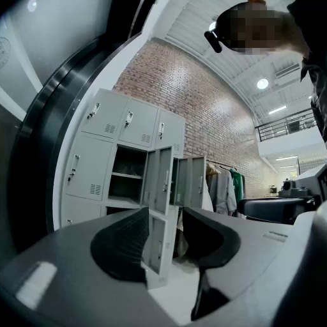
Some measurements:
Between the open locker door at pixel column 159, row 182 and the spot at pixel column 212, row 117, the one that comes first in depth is the open locker door at pixel column 159, row 182.
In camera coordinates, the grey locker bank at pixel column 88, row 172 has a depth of 0.57 metres.
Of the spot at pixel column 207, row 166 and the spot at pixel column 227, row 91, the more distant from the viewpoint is the spot at pixel column 227, row 91.
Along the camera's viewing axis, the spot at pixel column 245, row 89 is 3.04 metres out.
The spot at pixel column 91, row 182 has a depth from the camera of 0.57 metres.
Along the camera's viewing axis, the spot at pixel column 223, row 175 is 1.20 metres out.
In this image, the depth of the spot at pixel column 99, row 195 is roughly 0.59 metres.
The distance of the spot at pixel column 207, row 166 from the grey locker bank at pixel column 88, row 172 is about 1.42 metres.
